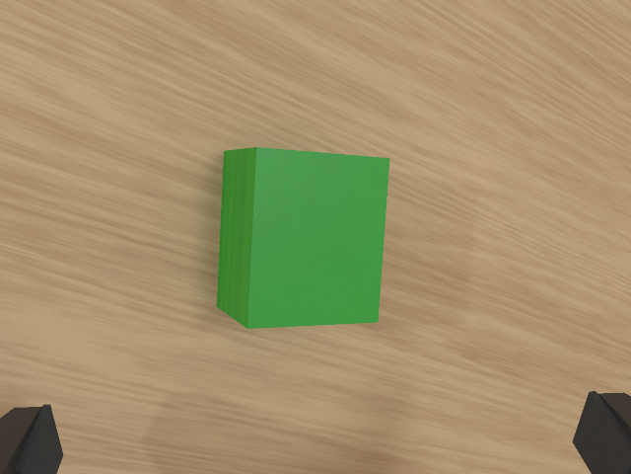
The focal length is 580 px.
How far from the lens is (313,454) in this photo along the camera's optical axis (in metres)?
0.15

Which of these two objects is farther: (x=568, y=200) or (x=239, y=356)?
(x=568, y=200)

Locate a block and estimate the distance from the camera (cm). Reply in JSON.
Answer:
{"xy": [301, 237], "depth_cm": 11.9}

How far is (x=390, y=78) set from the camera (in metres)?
0.15

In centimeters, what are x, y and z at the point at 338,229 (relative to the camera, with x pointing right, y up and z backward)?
(0.5, 0.2, -12.3)

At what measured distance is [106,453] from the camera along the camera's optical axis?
0.415 feet

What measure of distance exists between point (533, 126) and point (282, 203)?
94 millimetres

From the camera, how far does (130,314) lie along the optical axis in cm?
12.6

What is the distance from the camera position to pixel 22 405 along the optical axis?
0.385 feet

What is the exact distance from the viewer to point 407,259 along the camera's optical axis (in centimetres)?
15.8

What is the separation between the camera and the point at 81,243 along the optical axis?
12.0 centimetres

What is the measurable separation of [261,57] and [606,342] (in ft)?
0.48

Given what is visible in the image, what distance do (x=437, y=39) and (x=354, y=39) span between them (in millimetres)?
25

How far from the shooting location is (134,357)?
127 mm

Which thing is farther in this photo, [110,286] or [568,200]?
[568,200]

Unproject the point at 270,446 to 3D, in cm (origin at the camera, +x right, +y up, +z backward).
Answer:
(-1.1, -5.3, -14.5)

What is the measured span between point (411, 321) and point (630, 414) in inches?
2.50
